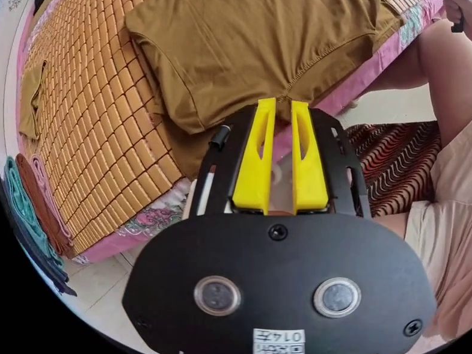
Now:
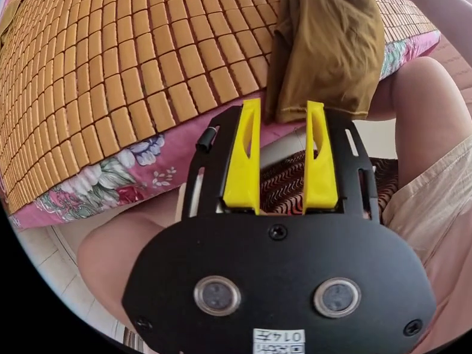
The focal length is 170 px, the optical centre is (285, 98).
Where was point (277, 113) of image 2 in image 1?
moved
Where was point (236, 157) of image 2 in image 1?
moved
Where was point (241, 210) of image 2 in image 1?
on the gripper
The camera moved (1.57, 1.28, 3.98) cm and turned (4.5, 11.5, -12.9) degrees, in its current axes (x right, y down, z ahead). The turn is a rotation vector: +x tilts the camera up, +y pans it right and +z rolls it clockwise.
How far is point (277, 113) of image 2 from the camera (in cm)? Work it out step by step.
Same point in image 1: it moved, so can't triangulate
Depth by eye ≈ 18.9 cm
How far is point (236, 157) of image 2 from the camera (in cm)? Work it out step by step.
Same point in image 1: it moved, so can't triangulate
Depth by eye ≈ 7.6 cm
